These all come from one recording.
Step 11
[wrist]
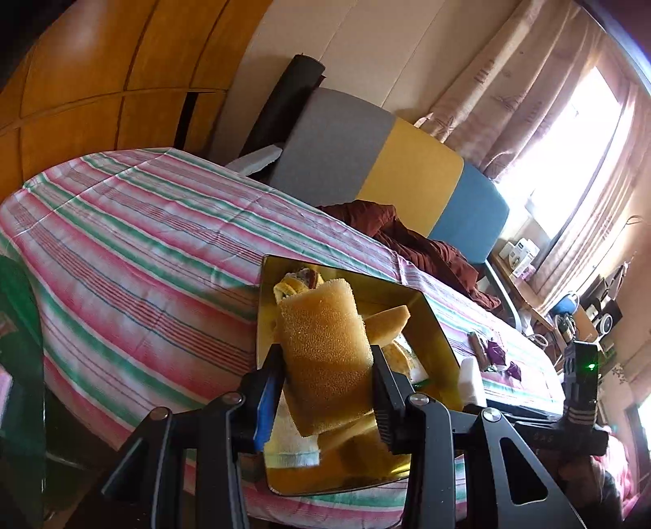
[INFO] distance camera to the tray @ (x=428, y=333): 37.1 cm
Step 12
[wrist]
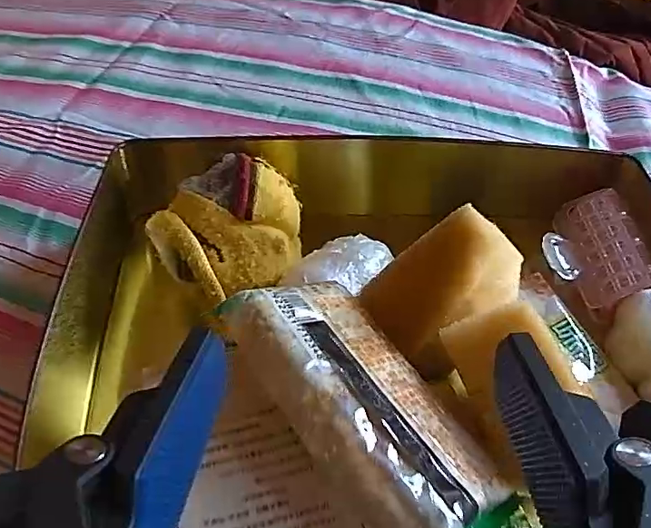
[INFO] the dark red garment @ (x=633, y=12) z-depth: 50.2 cm
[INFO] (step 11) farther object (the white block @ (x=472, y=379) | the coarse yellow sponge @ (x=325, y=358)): the white block
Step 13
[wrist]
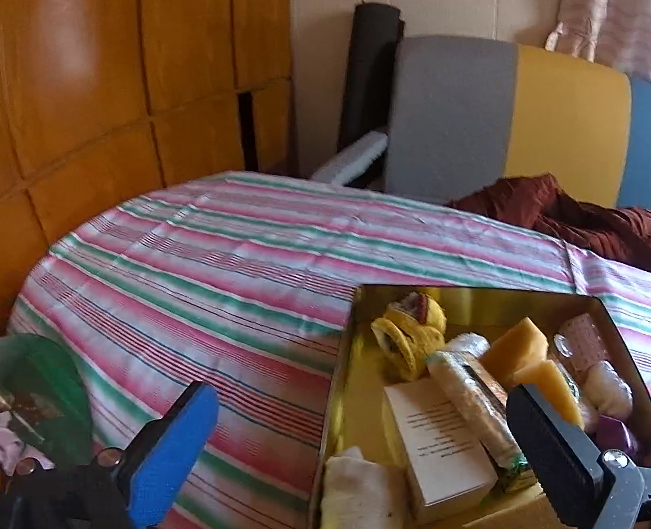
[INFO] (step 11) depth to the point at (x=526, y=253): 113.5 cm
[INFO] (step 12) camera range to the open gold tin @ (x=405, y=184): 27.8 cm
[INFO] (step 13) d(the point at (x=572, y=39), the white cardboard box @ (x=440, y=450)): 129.4 cm
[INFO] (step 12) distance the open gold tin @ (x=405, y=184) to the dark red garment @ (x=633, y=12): 44.0 cm
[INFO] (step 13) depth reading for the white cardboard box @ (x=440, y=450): 18.5 cm
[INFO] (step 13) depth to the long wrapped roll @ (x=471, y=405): 19.6 cm
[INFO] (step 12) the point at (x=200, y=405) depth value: 10.8 cm
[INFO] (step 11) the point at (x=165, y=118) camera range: 68.0 cm
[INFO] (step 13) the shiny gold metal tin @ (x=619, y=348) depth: 23.4 cm
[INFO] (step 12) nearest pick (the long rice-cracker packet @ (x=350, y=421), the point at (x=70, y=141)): the long rice-cracker packet @ (x=350, y=421)
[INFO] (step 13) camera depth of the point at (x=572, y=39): 75.5 cm
